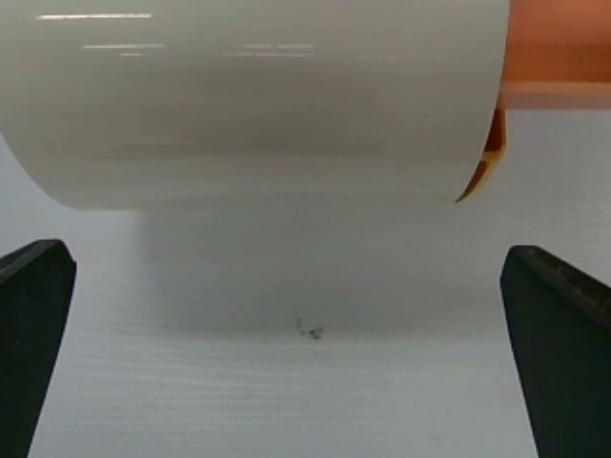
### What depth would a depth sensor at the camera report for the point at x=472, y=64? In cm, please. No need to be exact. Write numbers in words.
Twenty-two centimetres

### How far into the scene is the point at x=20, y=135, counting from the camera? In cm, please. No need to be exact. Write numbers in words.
Twenty-three centimetres

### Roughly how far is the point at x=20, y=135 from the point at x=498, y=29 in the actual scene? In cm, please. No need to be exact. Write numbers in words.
Fifteen centimetres

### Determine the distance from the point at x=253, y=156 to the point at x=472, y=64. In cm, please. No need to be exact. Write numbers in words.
Eight centimetres

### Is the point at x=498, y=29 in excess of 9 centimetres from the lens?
Yes

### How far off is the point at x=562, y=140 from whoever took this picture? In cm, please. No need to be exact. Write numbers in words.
Forty-five centimetres

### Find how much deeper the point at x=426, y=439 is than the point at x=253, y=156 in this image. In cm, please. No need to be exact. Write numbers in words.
Eighteen centimetres

